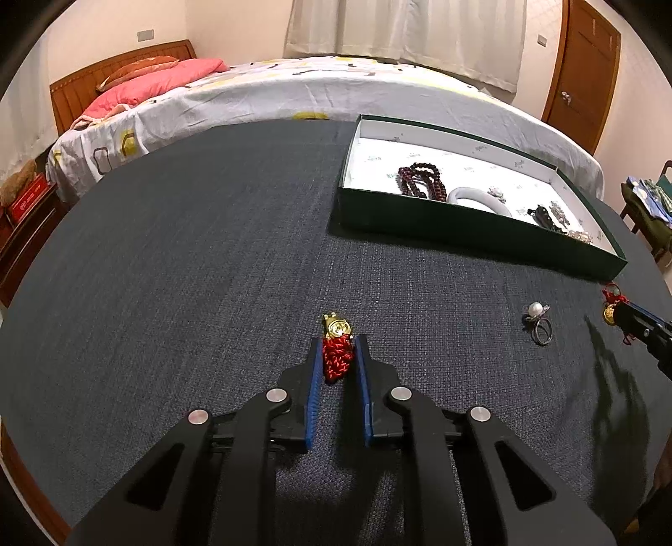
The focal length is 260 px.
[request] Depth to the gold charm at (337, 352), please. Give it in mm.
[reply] 119 millimeters.
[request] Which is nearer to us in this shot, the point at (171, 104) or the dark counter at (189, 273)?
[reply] The dark counter at (189, 273).
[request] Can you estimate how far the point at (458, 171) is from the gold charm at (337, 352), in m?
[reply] 0.266 meters.
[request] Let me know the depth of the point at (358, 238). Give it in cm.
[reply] 18.4 centimeters.
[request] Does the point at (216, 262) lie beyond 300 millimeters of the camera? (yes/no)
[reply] No.
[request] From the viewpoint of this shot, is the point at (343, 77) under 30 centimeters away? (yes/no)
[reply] No.
